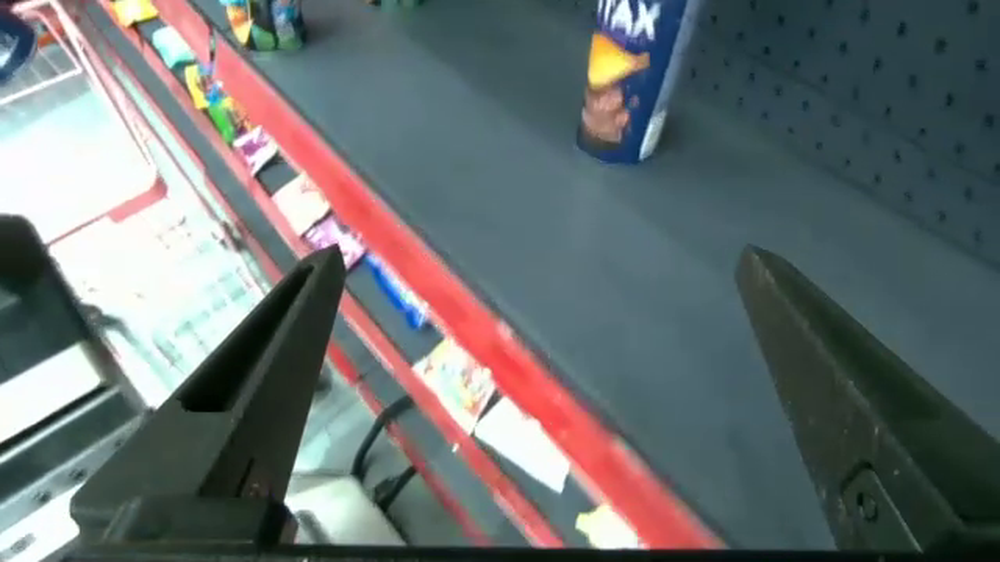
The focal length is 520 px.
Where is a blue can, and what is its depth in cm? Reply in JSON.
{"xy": [633, 78], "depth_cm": 33.2}
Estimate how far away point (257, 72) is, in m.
0.46
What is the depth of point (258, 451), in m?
0.08
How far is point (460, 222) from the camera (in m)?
0.37
